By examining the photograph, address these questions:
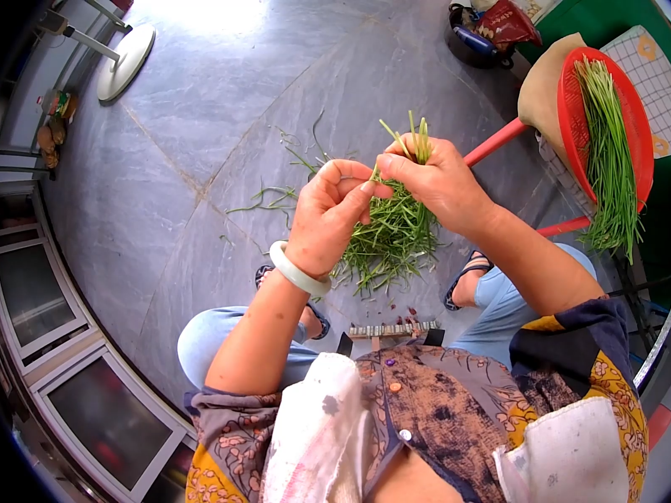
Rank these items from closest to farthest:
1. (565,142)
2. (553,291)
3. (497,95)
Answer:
(553,291) < (565,142) < (497,95)

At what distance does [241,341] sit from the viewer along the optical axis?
0.821 ft

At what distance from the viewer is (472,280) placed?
1.955 feet

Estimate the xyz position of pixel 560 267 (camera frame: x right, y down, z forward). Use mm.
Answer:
(235, 19, 193)

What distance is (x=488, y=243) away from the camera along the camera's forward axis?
226mm

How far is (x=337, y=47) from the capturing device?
1.990 feet

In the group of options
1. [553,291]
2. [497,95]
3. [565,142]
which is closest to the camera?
[553,291]

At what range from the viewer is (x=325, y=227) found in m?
0.24

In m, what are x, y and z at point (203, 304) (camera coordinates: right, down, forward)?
(-0.442, 0.179, 0.771)

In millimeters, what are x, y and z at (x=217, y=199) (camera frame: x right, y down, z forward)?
(-363, -156, 719)

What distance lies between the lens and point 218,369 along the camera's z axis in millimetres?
244

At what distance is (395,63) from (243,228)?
2.192 ft

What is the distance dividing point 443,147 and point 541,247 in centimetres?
14.6

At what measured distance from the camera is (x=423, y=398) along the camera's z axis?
208mm

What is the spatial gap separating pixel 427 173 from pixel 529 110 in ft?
1.14

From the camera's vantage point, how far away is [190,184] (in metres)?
0.72

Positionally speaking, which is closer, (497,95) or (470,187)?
(470,187)

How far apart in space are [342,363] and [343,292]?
51.0 centimetres

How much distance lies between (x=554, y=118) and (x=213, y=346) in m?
0.65

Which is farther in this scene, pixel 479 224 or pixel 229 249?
pixel 229 249

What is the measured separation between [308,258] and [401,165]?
0.12 meters

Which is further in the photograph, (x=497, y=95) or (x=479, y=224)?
(x=497, y=95)

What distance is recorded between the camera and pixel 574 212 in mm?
624
